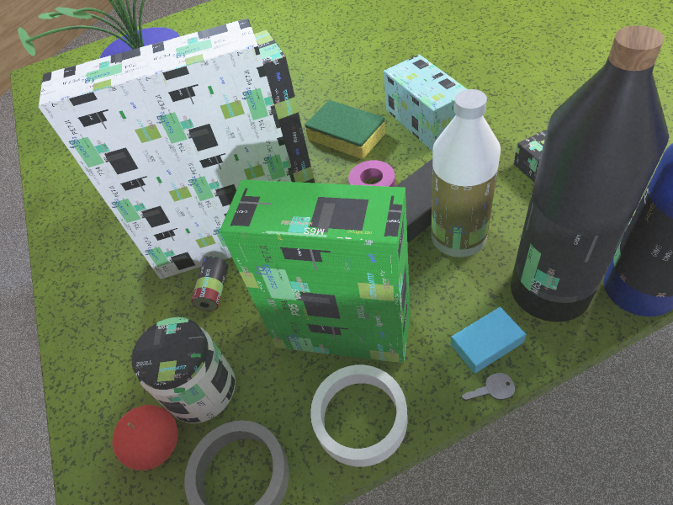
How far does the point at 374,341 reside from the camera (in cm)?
53.5

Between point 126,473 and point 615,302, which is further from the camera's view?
point 615,302

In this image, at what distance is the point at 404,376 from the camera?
1.818 feet

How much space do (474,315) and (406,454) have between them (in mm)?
175

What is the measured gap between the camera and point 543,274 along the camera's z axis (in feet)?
1.695

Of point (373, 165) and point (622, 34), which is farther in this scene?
point (373, 165)

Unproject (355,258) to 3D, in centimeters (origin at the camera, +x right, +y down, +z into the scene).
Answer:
(1.6, 0.5, 42.4)

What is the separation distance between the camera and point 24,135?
0.923 metres

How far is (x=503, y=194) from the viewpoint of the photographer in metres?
0.692

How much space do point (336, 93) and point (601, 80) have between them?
559 millimetres

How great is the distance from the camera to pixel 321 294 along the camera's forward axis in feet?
1.573

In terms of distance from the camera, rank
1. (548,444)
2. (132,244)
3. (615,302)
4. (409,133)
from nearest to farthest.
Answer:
(615,302) → (132,244) → (409,133) → (548,444)

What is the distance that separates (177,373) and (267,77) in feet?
1.125

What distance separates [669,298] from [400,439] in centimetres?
31.1

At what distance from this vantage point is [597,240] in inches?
17.94

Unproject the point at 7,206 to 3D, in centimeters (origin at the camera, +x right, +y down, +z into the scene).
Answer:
(-124.8, -17.4, 195.4)

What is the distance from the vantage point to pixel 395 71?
767mm
